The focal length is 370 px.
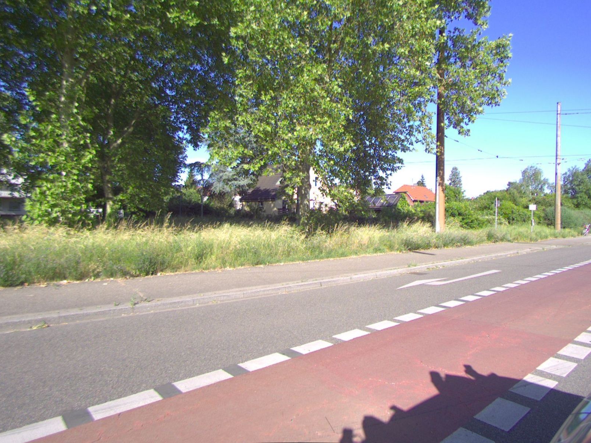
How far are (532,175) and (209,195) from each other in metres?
58.9

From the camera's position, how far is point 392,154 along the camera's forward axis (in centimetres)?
1746

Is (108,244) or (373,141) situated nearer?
(108,244)

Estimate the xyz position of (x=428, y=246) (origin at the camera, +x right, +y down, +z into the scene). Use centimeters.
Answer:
(562, 101, 1543)

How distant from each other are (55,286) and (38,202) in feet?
21.0

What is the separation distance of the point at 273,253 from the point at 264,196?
32.9 meters

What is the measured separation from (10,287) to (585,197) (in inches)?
2400

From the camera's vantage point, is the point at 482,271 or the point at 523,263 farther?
the point at 523,263

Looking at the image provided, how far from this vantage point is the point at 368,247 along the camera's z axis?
13.5 metres

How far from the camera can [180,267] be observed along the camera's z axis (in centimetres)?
899

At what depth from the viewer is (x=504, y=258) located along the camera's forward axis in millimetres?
13733

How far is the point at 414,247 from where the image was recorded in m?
14.8

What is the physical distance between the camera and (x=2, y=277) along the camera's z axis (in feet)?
22.5

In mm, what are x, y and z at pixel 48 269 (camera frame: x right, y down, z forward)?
(-4891, 917, 7376)

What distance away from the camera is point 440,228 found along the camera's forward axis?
63.3ft

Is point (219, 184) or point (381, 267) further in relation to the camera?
point (219, 184)

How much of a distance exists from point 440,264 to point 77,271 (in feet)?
32.6

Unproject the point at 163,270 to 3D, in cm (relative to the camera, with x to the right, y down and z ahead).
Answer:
(-309, 111, 866)

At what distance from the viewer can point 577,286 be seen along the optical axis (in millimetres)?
7965

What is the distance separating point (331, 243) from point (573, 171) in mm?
57727

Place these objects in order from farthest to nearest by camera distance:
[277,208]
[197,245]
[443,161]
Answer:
[277,208] > [443,161] > [197,245]

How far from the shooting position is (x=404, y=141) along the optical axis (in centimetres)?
1655

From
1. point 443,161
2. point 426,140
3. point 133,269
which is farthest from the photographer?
point 443,161
